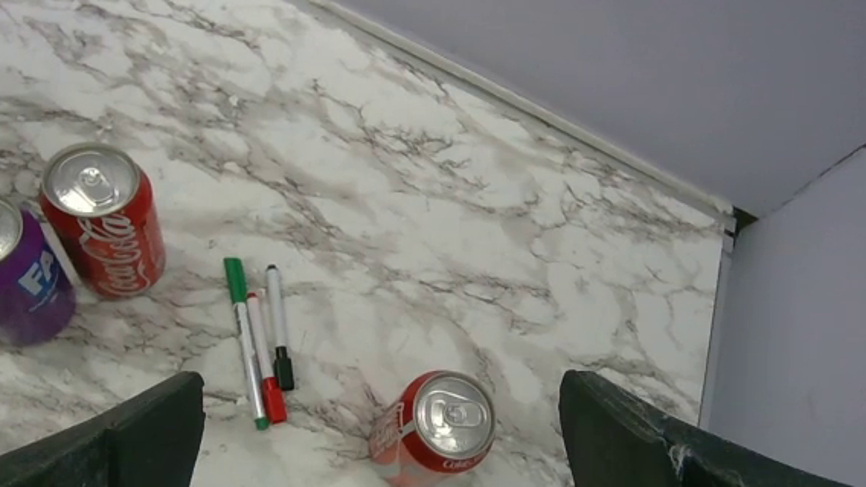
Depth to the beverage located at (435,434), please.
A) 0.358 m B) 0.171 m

A

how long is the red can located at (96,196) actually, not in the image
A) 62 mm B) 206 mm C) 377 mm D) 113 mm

D

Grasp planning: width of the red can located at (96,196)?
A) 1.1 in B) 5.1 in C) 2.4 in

C

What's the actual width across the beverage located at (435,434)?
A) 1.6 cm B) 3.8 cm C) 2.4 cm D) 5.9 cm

D

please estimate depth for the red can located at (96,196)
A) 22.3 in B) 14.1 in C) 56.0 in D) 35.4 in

B

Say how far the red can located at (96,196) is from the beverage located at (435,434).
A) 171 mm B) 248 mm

B

